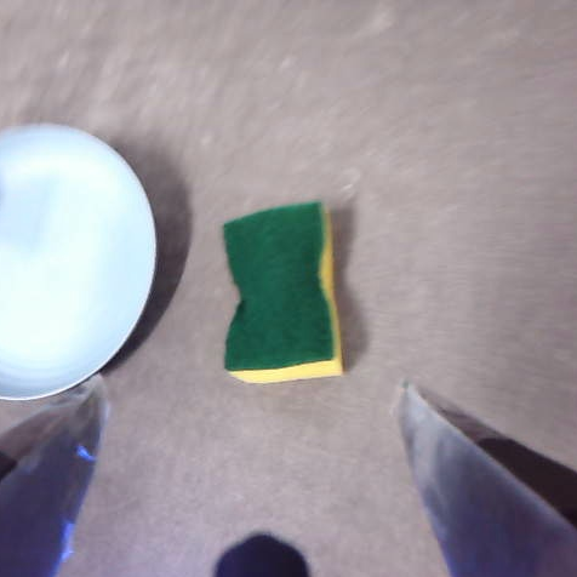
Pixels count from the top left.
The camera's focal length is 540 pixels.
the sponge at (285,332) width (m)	0.05
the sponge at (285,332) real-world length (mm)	104
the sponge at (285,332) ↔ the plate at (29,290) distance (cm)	24
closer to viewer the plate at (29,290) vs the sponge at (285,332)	sponge
